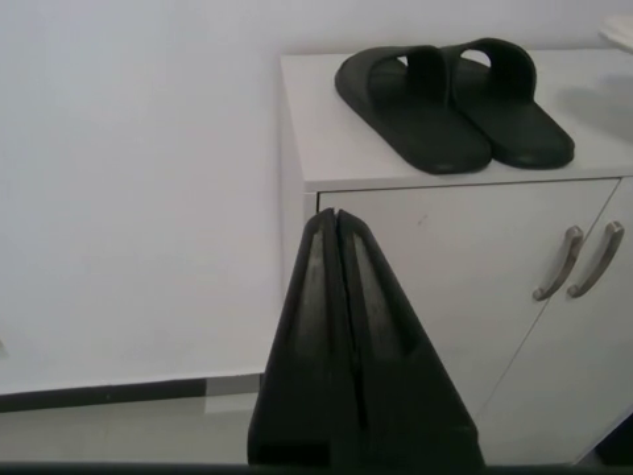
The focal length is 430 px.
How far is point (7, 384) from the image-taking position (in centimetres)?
79.8

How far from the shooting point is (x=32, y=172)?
536 millimetres

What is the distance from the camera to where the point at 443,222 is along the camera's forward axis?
32.3cm

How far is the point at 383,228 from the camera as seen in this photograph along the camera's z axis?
0.315 meters

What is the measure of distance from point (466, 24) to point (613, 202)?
0.941 feet

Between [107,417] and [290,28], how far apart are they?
822 mm

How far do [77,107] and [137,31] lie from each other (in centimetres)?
12.0

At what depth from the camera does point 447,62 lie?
35.8 cm

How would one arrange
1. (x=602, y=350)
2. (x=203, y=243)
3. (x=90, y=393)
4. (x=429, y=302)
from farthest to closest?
(x=90, y=393) > (x=203, y=243) > (x=602, y=350) > (x=429, y=302)

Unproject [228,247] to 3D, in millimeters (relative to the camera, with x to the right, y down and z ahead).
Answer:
(-137, 15, 663)

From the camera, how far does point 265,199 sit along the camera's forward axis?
2.021ft

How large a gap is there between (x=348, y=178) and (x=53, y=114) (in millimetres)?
412

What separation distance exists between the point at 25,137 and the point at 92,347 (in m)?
0.421

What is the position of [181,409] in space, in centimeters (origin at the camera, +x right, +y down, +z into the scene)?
(-28.5, 36.2, 88.3)

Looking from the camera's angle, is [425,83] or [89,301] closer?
[425,83]

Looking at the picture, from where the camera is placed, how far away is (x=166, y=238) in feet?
2.082

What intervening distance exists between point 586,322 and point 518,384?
12.6 centimetres

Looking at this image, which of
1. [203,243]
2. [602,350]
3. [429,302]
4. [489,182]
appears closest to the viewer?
[489,182]

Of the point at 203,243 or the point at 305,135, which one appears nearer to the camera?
the point at 305,135

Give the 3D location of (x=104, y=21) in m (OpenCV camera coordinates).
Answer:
(-0.226, -0.230, 0.445)

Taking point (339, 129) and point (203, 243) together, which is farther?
point (203, 243)

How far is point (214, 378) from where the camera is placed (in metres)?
0.881

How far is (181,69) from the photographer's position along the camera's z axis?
48.9cm
